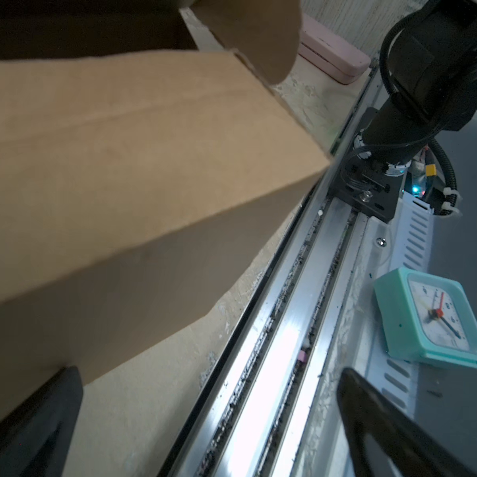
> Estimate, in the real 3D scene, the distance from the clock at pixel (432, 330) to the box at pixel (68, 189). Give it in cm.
24.8 centimeters
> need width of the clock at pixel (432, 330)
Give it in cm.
6.8 centimeters
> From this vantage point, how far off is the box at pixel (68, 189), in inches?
2.1 inches
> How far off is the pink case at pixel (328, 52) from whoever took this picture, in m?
0.422 meters
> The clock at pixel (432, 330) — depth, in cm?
19.2 centimeters
